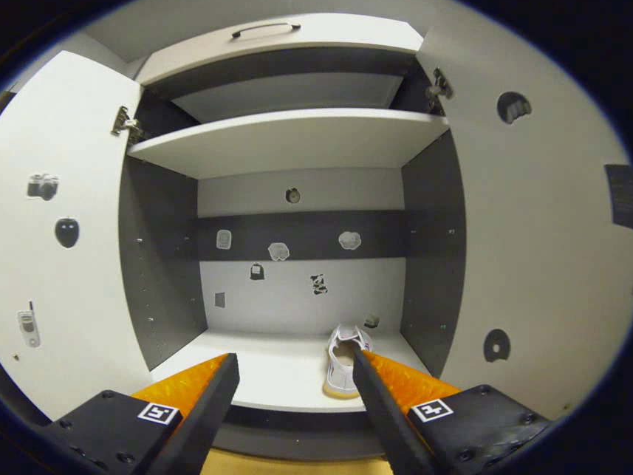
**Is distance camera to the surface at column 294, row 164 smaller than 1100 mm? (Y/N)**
Y

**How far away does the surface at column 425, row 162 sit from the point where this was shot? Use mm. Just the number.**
377

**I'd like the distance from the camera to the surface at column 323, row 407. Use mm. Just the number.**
251

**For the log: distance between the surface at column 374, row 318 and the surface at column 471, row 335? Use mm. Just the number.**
318

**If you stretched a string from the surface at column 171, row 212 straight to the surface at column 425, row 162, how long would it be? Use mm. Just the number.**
511

